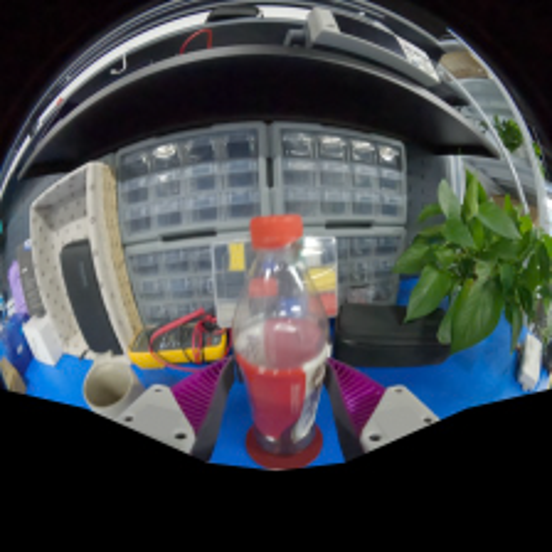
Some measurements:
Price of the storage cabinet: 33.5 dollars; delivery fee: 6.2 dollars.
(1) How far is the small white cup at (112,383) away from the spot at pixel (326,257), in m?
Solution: roughly 0.350 metres
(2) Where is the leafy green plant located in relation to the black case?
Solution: The leafy green plant is next to the black case, on its right side.
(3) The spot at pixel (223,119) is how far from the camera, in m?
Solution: roughly 0.382 metres
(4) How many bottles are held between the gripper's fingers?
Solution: One bottle
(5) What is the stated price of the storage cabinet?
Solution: 33.5 dollars
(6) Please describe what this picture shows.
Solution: The picture shows a fisheye view of a gripper with purple ribbed fingers around a clear plastic bottle with a red cap on a blue surface, with drawer organizers, a yellow device, a mug and a green plant nearby.
